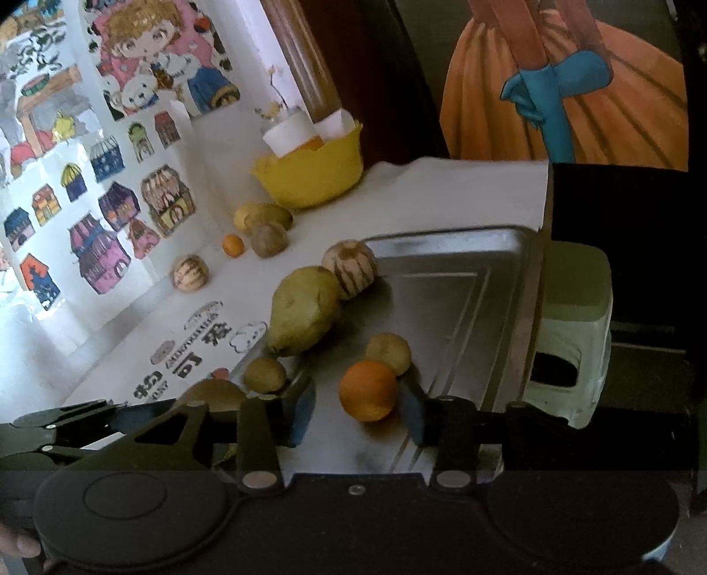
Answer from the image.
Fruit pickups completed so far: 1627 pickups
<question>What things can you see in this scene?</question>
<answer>I can see fruit, a metal tray, a yellow basket with white rolls, a pale stool, house pictures on the wall and a painting of someone in an orange skirt.</answer>
<question>Tell me the distance from the viewpoint to the spot at pixel column 123, row 348. [meters] Just the number.</question>
<answer>0.383</answer>
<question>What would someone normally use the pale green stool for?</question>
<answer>Sitting on</answer>
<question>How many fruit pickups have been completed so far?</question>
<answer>1627 pickups</answer>
<question>Does the gap between the lens and the spot at pixel column 535, row 380 exceed 0.4 m? Answer yes or no.</question>
<answer>Yes.</answer>
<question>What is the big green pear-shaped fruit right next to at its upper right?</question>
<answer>A striped round fruit</answer>
<question>Depth estimate for the brushed metal tray at column 446, row 305, please. [meters] Just the number.</question>
<answer>0.237</answer>
<question>Depth check: is the spot at pixel column 218, row 100 in front of the spot at pixel column 508, row 149 from the camera's point of view? Answer yes or no.</question>
<answer>Yes.</answer>
